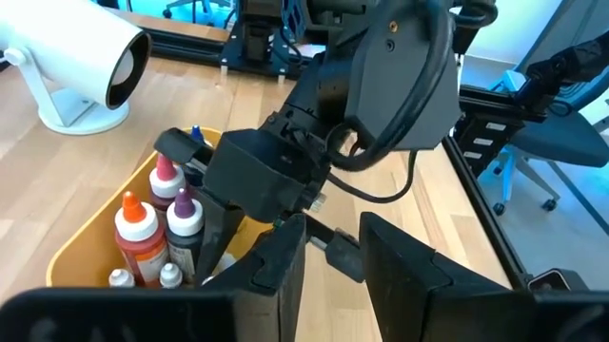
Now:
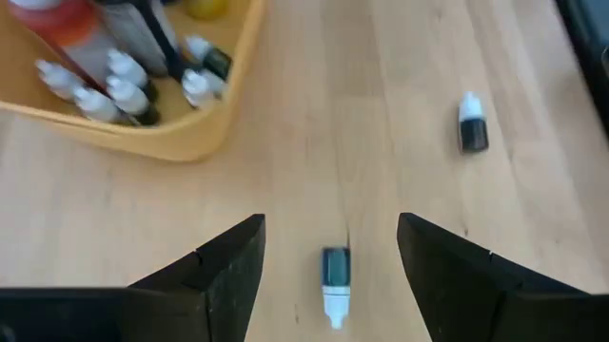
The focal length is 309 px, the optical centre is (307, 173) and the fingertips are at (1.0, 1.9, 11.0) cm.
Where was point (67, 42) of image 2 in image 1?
[142, 259]
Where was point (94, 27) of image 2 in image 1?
[163, 251]
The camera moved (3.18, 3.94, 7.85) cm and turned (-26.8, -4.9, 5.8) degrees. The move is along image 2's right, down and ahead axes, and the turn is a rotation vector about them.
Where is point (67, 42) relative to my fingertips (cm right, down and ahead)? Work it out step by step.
Match in image 1: (142, 259)
Lens distortion: small
With the camera's turn undone = (142, 259) rotated by (26.8, 4.9, -5.8) degrees = (180, 125)
Disparity in x = 180 − 67 = 113 px
Pixels from centre = 180 − 307 = -127 px
Depth = (focal length × move right − pixels from centre × move ahead) / disparity = (309 × 3.18 − (-127) × 7.85) / 113 = (982.62 − (-996.95)) / 113 = 1979.57 / 113 = 17.5 cm
Right of the camera ≈ -13.8 cm
Down from the camera ≈ -7.6 cm
Offset = (right, down, depth) − fingertips = (-13.8, -7.6, 17.5) − (1.0, 1.9, 11.0) = (-14.8, -9.5, 6.5) cm
Is that point where the fingertips would close? no
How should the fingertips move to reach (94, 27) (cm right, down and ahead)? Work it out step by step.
Match in image 1: (163, 251)
Lens distortion: small
With the camera's turn undone = (163, 251) rotated by (26.8, 4.9, -5.8) degrees = (197, 116)
Disparity in x = 197 − 94 = 103 px
Pixels from centre = 197 − 307 = -110 px
Depth = (focal length × move right − pixels from centre × move ahead) / disparity = (309 × 3.18 − (-110) × 7.85) / 103 = (982.62 − (-863.5)) / 103 = 1846.12 / 103 = 17.9 cm
Right of the camera ≈ -12.5 cm
Down from the camera ≈ -8.7 cm
Offset = (right, down, depth) − fingertips = (-12.5, -8.7, 17.9) − (1.0, 1.9, 11.0) = (-13.5, -10.6, 6.9) cm
Is that point where the fingertips would close? no
